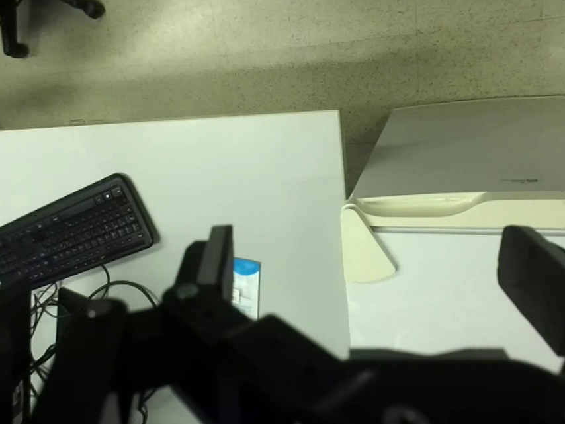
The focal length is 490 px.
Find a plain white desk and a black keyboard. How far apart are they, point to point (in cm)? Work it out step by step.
Plain white desk: at (275, 164), depth ≈ 84.2 cm
Black keyboard: at (71, 229), depth ≈ 106.2 cm
Difference in the image plane ≈ 46.6 cm
Depth difference = 106.2 - 84.2 = 22.0 cm
Total distance = sqrt(difference in the image plane^2 + depth difference^2) = sqrt(46.6^2 + 22.0^2) = 51.5 cm
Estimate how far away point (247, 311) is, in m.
0.958
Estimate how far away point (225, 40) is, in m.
1.594
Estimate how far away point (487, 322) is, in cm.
65.1
